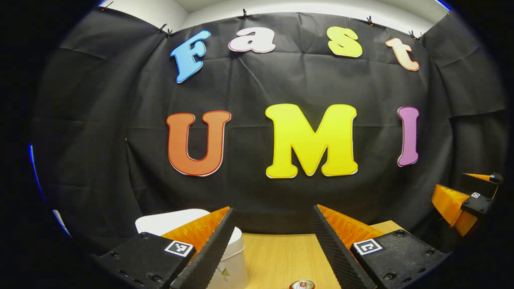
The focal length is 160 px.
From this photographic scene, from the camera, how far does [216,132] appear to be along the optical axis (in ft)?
1.98

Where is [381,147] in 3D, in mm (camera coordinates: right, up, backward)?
(463, -15, -473)

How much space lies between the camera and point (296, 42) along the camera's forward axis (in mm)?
575

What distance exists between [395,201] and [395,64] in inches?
29.07

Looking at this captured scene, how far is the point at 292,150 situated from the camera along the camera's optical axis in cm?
54.6

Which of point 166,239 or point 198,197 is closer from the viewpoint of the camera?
point 166,239

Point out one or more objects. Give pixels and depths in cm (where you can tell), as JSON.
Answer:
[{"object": "white panel", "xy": [166, 219]}, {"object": "white bin", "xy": [230, 271]}, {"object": "wooden table", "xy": [277, 259], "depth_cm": 43.0}]

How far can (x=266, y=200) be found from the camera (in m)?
0.56

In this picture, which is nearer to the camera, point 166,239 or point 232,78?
point 166,239

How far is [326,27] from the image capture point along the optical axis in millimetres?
554

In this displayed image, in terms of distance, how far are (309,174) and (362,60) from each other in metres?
0.63

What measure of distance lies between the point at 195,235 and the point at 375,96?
0.72 m

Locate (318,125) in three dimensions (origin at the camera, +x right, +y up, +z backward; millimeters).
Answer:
(214, 75, -536)

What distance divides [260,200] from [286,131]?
30.3cm

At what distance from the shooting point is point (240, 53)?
61.4cm

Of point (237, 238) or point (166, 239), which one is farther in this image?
point (237, 238)

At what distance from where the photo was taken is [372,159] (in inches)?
18.88

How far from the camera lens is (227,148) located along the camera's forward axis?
1.944 ft
